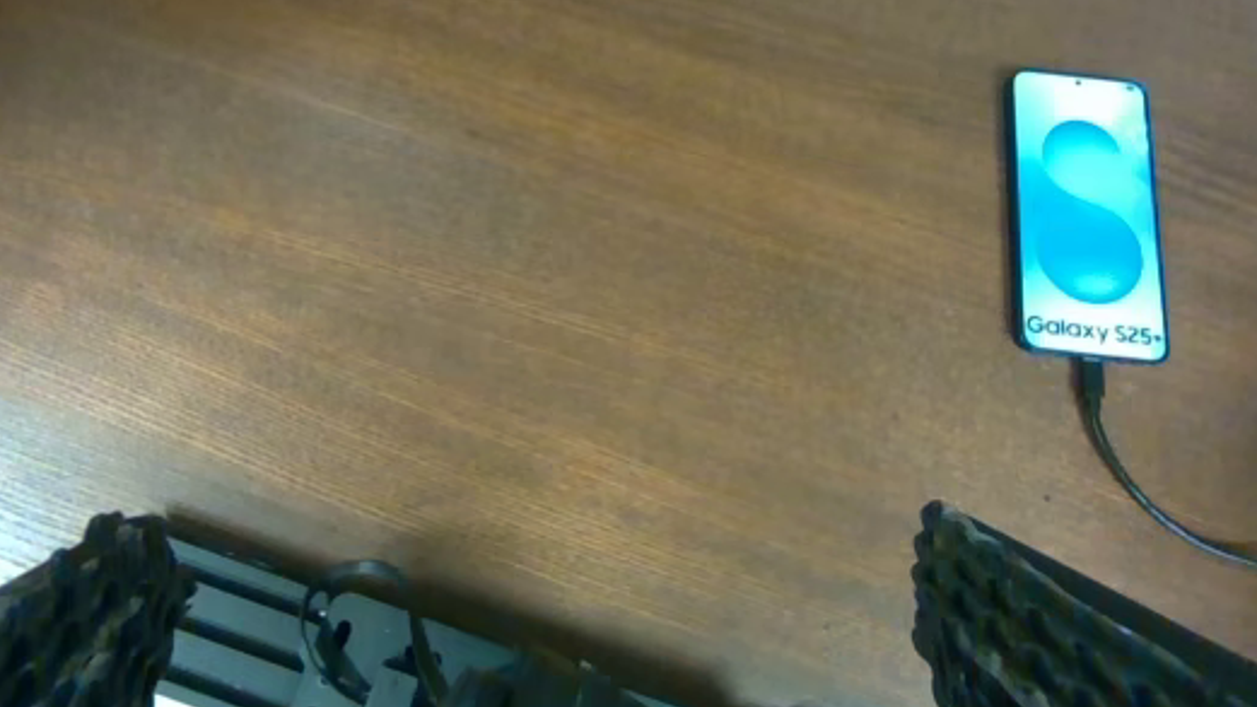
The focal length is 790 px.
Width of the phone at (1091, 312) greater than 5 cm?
yes
